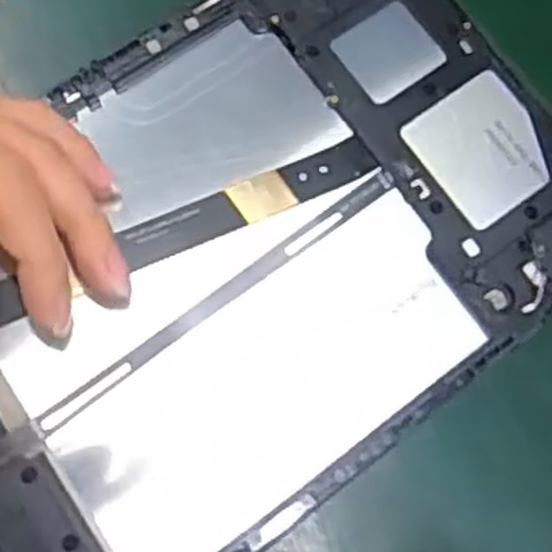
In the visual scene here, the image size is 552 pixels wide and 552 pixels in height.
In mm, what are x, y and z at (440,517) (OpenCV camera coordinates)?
(51, 75, 303)

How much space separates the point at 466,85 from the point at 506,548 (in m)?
0.147

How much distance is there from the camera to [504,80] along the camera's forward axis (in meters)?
0.303

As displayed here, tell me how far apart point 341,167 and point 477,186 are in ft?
0.144

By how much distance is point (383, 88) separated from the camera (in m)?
0.294

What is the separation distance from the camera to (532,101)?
0.303 m

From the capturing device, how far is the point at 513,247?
0.292m

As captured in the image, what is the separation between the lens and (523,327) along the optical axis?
0.287 metres

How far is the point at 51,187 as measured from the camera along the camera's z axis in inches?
9.44

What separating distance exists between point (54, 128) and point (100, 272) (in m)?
0.045

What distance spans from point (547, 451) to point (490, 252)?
0.068 m

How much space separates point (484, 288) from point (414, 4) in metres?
0.098

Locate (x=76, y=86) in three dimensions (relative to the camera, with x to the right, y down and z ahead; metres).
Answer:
(-0.065, -0.061, 0.278)

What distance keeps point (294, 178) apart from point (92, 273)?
0.075 m

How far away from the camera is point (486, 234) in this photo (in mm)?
292

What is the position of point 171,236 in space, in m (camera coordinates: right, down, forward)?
(-0.033, -0.013, 0.278)

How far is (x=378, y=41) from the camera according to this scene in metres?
0.298

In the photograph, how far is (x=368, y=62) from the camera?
0.296 m
